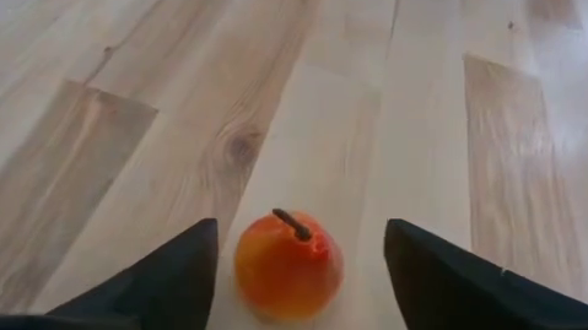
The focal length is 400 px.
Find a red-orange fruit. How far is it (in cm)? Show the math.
Location: (289, 268)
Opposite edges: (250, 226), (321, 309)
Size in pixels = √((321 − 250)² + (309 − 226)²) = 109 px
Real size ≈ 3.2 cm
Depth = focal length × real size ÷ size in pixels = 400 × 3.2 ÷ 109 = 11.7 cm
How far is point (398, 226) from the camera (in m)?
0.100
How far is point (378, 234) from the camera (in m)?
0.151
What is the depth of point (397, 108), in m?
0.196
